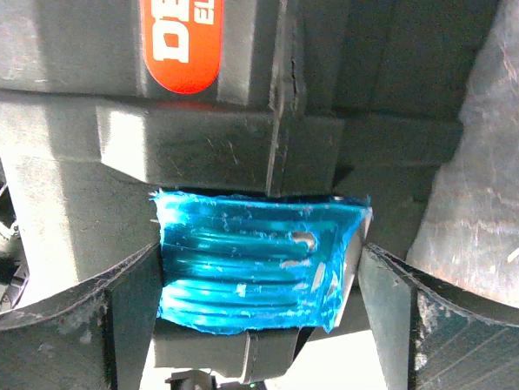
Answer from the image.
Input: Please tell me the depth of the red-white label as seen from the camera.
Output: Roughly 10.8 centimeters.
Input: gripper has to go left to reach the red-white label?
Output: Yes.
